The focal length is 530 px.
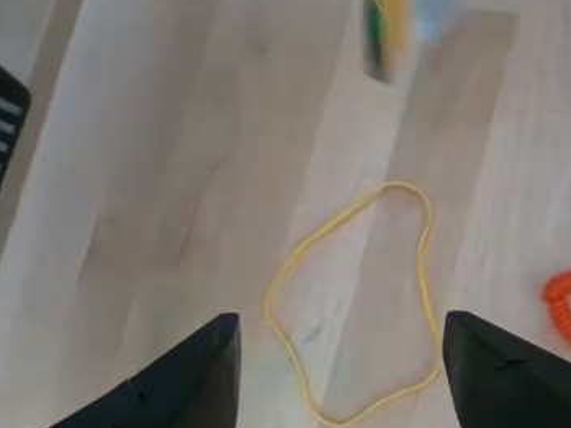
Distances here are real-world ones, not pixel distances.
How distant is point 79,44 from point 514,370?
410 millimetres

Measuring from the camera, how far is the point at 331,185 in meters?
0.307

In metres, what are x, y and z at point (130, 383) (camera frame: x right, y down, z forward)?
(-0.022, 0.024, 0.074)

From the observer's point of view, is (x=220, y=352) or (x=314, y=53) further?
(x=314, y=53)

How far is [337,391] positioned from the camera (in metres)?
0.283

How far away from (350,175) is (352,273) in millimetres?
56

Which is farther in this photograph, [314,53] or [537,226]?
[314,53]

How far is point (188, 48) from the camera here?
36.5cm

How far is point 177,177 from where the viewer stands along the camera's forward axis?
349 millimetres

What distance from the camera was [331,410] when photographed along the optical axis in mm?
282

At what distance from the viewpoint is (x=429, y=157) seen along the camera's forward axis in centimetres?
28.8

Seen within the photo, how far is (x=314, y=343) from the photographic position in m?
0.293

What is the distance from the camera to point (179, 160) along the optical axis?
13.83 inches

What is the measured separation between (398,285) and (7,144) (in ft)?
0.638

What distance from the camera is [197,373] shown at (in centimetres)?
7.7

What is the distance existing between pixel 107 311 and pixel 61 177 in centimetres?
11.1

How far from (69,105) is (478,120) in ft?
0.955

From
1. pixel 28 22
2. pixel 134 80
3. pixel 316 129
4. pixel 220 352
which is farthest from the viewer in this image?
pixel 134 80

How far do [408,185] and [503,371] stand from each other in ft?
0.714

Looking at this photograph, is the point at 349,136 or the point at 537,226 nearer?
the point at 537,226

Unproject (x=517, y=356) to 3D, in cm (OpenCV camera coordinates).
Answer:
(3.6, 2.2, 8.0)

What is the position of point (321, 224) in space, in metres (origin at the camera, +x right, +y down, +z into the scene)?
(0.021, 0.006, 0.305)

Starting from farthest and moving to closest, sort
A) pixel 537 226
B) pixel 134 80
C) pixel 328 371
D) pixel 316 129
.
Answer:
pixel 134 80, pixel 316 129, pixel 328 371, pixel 537 226
